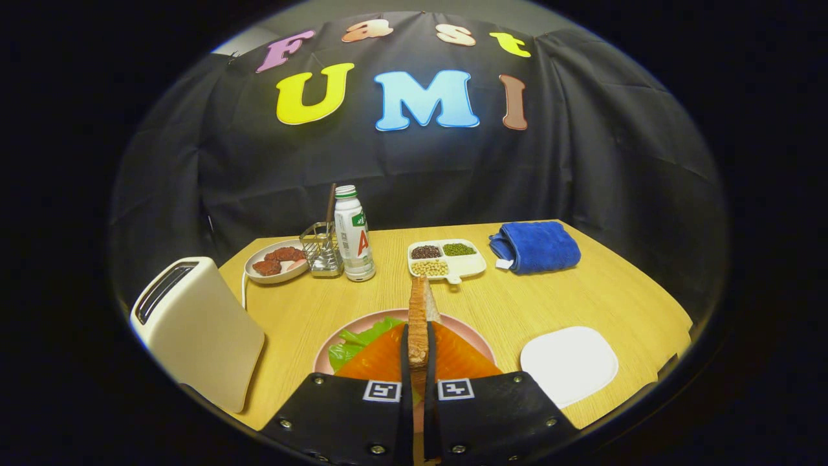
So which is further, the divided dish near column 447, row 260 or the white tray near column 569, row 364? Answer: divided dish
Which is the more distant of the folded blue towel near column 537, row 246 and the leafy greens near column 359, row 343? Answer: folded blue towel
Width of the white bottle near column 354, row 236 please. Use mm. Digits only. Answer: 58
